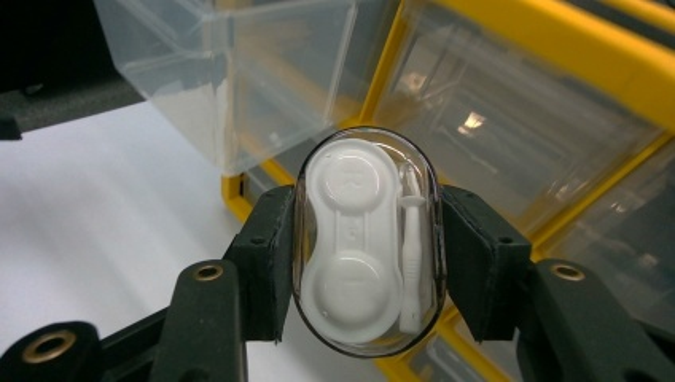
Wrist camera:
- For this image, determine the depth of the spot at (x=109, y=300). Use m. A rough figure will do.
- 0.31 m
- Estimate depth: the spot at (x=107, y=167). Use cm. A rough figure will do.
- 40 cm
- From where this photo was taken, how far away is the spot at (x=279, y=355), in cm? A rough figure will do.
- 31 cm
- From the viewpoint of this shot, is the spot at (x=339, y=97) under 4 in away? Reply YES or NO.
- NO
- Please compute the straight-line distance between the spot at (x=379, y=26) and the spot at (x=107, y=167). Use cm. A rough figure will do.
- 37 cm
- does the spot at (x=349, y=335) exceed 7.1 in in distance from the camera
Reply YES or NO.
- NO
